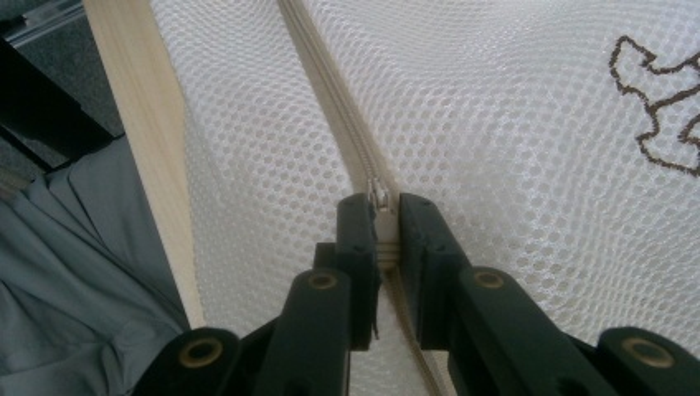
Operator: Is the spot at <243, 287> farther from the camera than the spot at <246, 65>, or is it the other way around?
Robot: The spot at <246, 65>
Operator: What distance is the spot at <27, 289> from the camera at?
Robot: Around 21.7 cm
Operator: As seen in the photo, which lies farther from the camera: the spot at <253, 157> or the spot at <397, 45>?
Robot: The spot at <397, 45>
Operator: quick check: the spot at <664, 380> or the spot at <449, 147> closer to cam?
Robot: The spot at <664, 380>
